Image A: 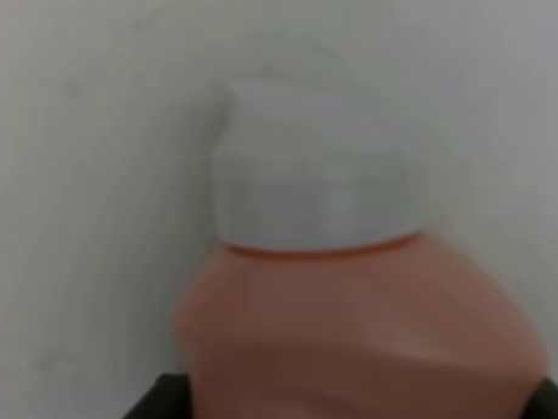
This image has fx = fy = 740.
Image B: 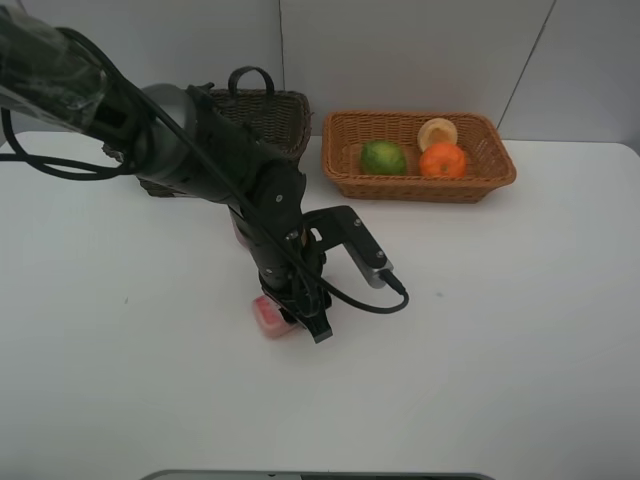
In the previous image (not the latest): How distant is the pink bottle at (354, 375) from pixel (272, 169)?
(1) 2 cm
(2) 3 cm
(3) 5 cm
(2)

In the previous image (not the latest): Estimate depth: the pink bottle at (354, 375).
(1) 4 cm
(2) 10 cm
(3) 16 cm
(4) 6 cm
(2)

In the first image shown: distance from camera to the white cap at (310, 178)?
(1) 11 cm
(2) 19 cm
(1)

